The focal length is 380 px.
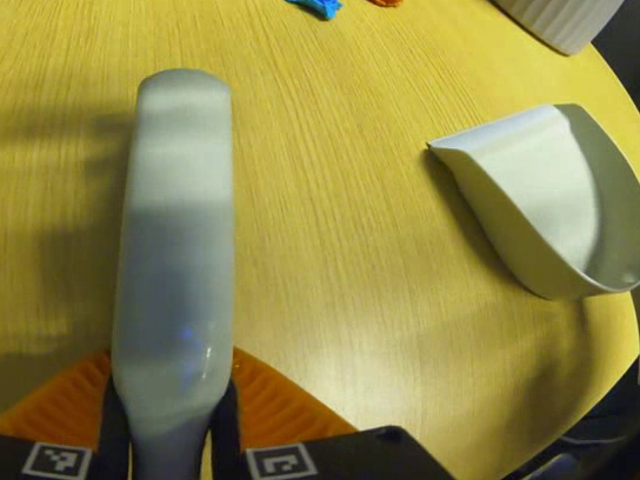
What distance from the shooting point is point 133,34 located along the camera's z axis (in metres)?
0.18

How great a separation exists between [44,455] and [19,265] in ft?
0.36

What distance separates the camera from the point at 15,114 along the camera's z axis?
0.14 m

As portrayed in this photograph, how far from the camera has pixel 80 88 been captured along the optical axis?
15.6 cm

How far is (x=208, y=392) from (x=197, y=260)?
4.6cm

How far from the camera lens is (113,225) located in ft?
0.48

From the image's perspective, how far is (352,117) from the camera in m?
0.21

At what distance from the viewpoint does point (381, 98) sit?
0.23 meters

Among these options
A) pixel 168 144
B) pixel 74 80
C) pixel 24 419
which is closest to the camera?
pixel 24 419

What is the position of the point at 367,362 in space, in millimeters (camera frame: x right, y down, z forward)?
(27, 65, 171)

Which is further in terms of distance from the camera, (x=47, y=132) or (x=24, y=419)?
(x=47, y=132)

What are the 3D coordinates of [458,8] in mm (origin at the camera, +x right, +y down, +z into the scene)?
(184, -259, 324)

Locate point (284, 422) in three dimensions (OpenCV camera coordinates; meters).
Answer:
(-0.005, 0.060, 0.098)

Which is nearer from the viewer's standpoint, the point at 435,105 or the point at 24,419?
the point at 24,419

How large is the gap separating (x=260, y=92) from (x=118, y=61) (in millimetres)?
87

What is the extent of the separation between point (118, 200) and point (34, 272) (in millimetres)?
54

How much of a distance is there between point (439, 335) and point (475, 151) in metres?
0.12

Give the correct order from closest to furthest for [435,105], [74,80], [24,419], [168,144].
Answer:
[24,419], [168,144], [74,80], [435,105]

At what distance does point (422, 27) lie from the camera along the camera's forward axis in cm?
27.9

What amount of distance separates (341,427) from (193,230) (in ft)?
0.27

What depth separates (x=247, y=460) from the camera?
0.243ft

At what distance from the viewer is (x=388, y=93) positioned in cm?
22.9

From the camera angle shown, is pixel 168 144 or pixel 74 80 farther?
pixel 74 80
